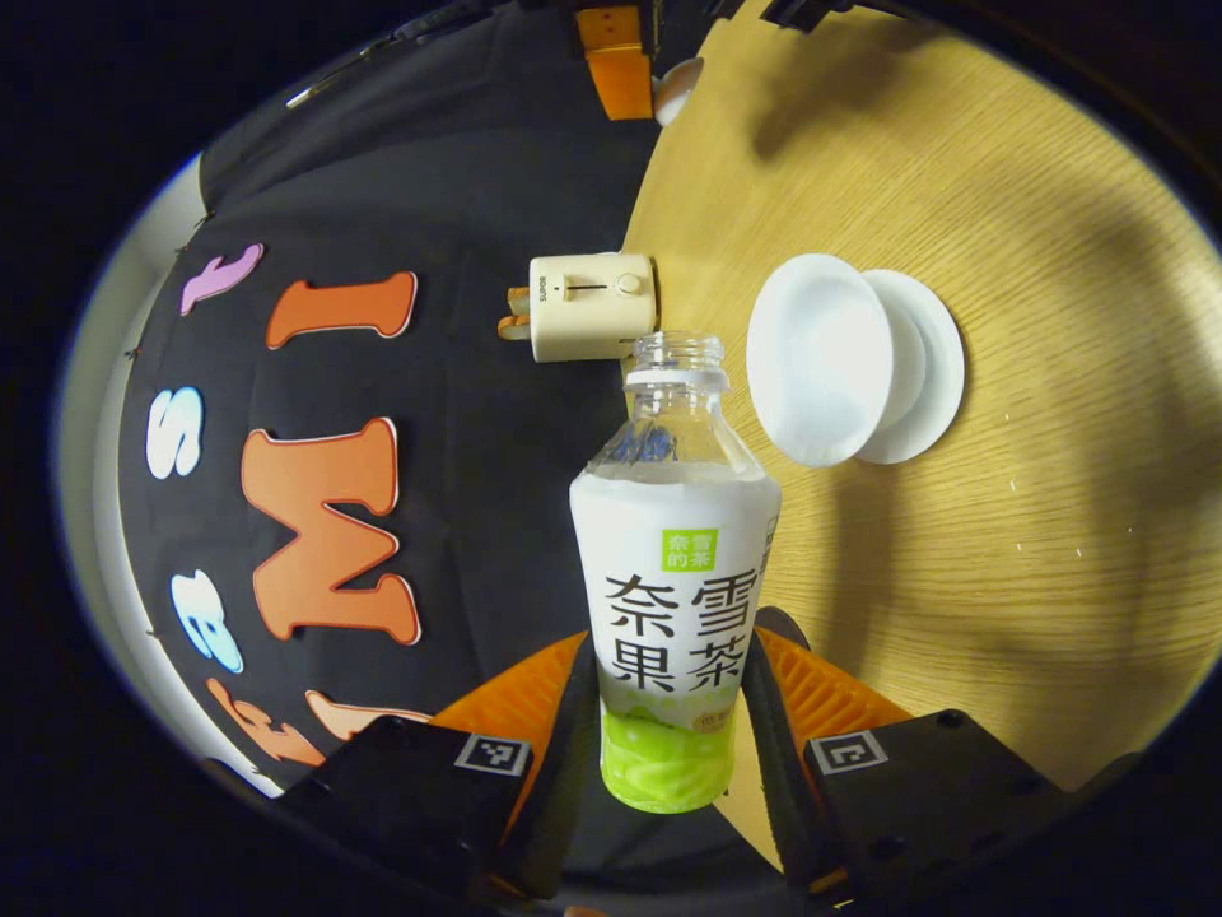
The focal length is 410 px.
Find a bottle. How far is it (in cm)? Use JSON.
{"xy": [672, 494], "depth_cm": 9.0}
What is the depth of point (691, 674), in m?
0.099
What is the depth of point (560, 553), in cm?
58.9
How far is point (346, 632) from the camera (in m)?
0.429
